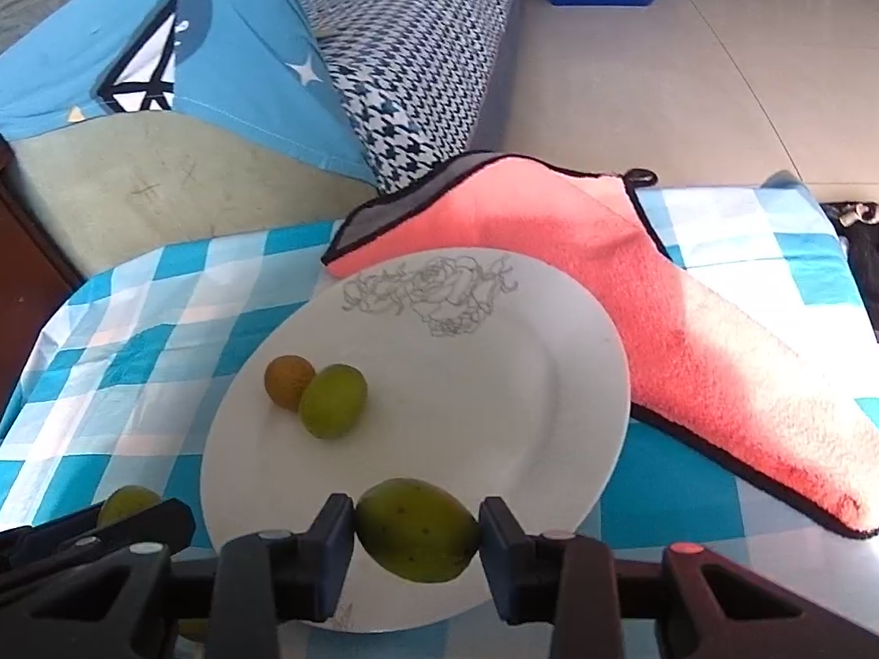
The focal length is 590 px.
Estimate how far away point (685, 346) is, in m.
0.217
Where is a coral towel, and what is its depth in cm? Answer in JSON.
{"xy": [698, 331], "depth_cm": 21.7}
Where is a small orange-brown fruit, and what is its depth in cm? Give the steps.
Location: (289, 382)
Endpoints: (274, 404), (298, 356)
Size in the image = √((298 - 274)² + (404 - 356)²) = 54 px
Actual size ≈ 2.6 cm
Distance = focal length × actual size / size in the image = 590 × 2.6 / 54 = 28.4 cm
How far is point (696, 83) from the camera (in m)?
1.000
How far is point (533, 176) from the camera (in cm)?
31.2
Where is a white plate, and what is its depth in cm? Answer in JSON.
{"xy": [501, 410], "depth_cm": 25.2}
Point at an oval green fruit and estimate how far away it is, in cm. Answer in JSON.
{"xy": [418, 541], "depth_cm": 12.7}
